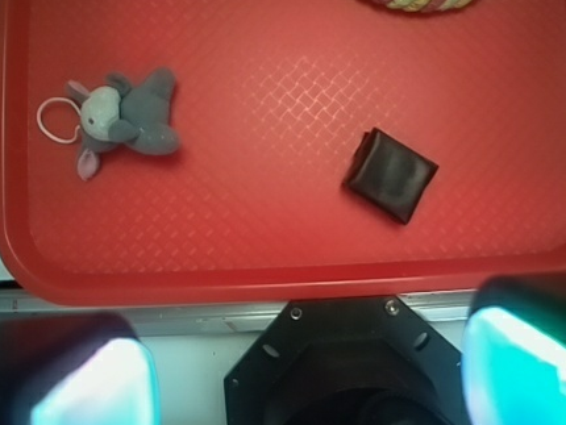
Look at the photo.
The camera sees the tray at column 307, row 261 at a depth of 27.7 cm.
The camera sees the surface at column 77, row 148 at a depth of 28.4 cm.
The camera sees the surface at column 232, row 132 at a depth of 27.9 cm.
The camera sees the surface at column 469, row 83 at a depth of 27.3 cm.
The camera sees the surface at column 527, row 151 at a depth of 27.2 cm.
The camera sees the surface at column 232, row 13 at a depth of 27.9 cm.
